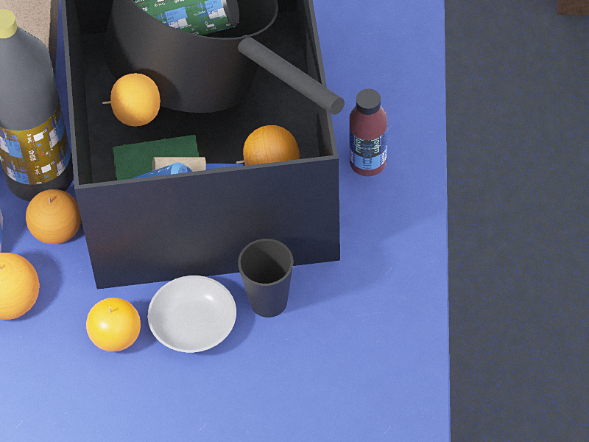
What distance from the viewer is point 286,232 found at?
231.1cm

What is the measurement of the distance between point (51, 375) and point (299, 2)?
1.939 ft

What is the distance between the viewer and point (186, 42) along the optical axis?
7.566 feet

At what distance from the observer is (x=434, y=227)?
7.876 ft

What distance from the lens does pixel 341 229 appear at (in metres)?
2.40

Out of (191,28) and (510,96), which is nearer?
(191,28)

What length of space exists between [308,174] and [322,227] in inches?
4.63

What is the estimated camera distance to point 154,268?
234.3 cm

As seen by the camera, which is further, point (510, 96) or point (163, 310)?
point (510, 96)

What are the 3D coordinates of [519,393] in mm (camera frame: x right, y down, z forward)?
(380, 290, 3268)

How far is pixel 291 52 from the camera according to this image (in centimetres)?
255.2

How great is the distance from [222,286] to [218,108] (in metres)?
0.22

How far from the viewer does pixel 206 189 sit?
2.21 metres

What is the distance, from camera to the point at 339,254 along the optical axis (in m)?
2.37

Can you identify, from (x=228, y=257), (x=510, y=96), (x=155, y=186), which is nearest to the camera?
(x=155, y=186)

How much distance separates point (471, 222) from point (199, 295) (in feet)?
3.90

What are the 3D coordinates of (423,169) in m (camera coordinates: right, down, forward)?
(0.163, -0.066, 2.449)
